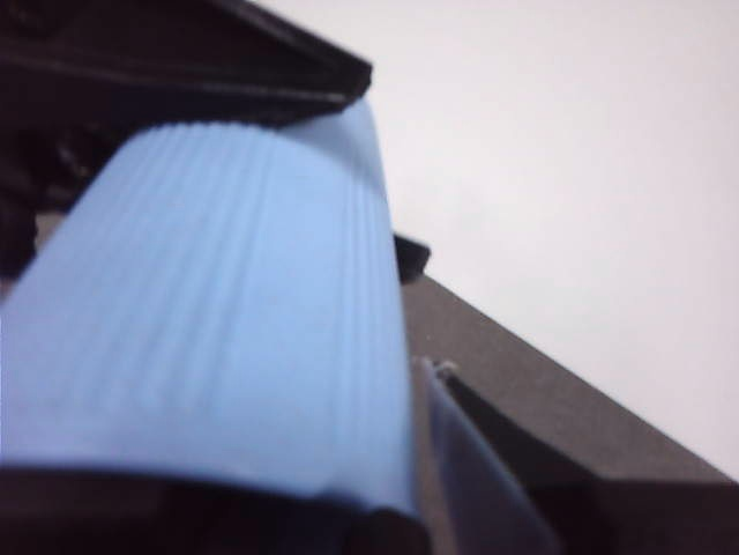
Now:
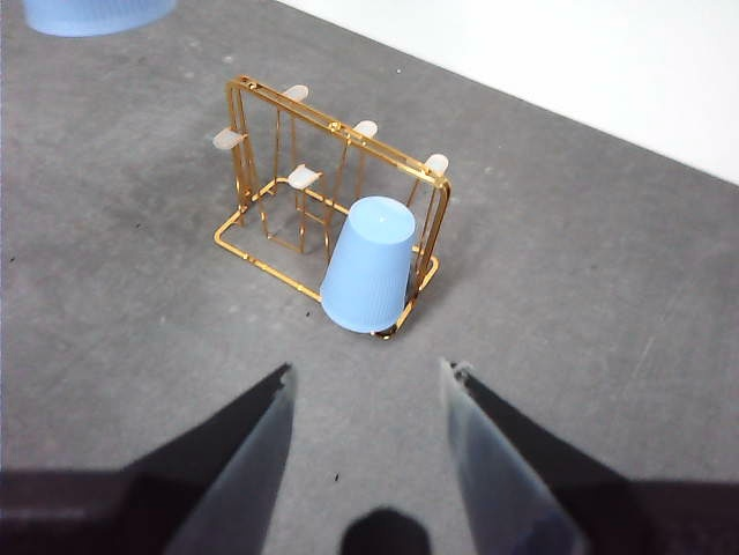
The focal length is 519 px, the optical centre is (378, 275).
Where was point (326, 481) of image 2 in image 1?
out of view
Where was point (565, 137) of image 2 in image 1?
[486, 337]
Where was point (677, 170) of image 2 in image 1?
[579, 387]
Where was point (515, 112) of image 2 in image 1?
[445, 306]
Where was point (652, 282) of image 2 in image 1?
hidden
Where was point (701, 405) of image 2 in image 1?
out of view
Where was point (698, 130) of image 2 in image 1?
[599, 356]
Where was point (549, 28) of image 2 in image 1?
[483, 243]
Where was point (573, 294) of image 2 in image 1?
hidden
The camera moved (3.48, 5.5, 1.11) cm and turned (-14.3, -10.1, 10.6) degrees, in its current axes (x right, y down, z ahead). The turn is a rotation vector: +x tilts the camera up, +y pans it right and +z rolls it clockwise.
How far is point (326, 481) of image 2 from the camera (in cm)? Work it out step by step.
Same point in image 1: out of view, so can't triangulate
Estimated depth ≈ 43.7 cm
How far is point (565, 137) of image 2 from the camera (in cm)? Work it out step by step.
Same point in image 1: (486, 337)
Lens distortion: small
With the camera's turn undone = (486, 337) rotated by (14.3, 10.1, -10.6) degrees = (585, 176)
Parallax in y = 176 − 137 = 39 px
Pixels from centre = 176 − 275 = -99 px
Depth = (focal length × move down − pixels from centre × move ahead) / parallax = (519 × 5.5 − (-99) × 1.11) / 39 = (2854.5 − (-109.89)) / 39 = 2964.39 / 39 = 76.0 cm
